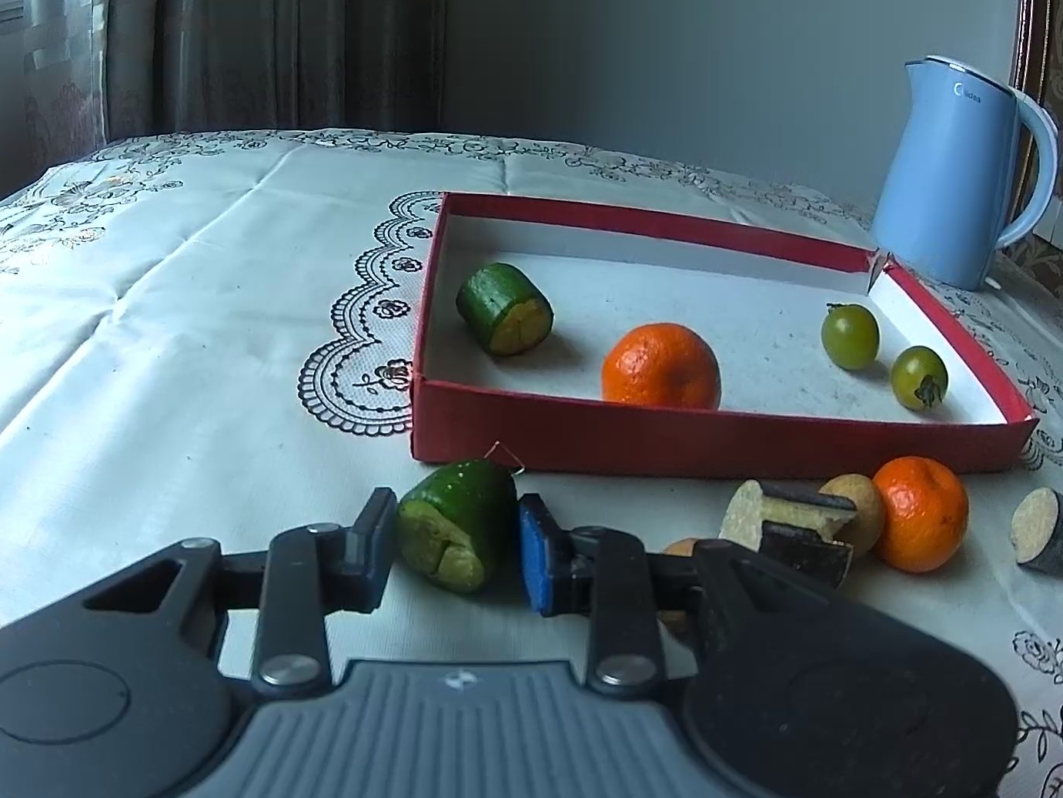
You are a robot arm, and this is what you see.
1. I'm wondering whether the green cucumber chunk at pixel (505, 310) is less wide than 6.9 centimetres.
yes
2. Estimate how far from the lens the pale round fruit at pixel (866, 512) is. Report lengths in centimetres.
14.7 centimetres
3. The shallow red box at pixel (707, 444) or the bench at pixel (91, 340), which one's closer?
the shallow red box
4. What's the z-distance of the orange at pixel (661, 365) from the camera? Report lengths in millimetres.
183 millimetres
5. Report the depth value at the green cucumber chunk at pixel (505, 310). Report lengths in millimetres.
229 millimetres
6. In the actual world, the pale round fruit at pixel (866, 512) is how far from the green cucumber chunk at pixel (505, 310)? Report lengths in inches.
6.1 inches
